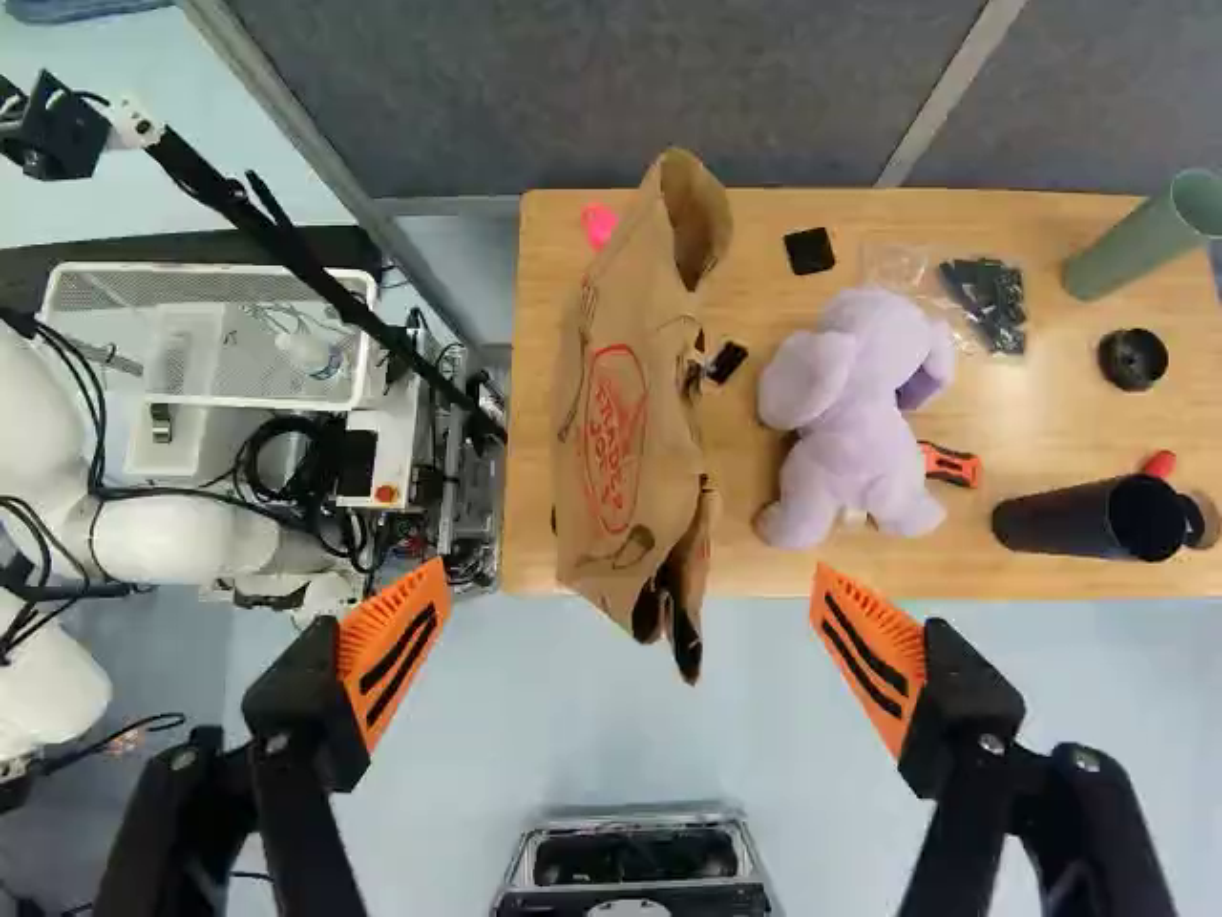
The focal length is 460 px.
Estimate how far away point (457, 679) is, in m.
1.252
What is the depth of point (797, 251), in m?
0.660
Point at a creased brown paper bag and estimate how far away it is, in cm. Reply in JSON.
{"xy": [623, 383], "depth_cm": 43.5}
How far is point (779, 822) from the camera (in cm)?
116.7
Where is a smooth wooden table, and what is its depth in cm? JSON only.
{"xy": [1043, 409], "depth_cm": 62.1}
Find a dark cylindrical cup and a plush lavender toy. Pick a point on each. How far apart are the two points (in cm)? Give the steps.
Dark cylindrical cup: pixel (1081, 522), depth ≈ 46.4 cm
Plush lavender toy: pixel (862, 409), depth ≈ 49.9 cm
Gap in the image plane ≈ 24.7 cm
Depth gap = 49.9 - 46.4 = 3.5 cm
Straight-line distance = √(gap in the image plane² + depth gap²) = √(24.7² + 3.5²) = 24.9 cm
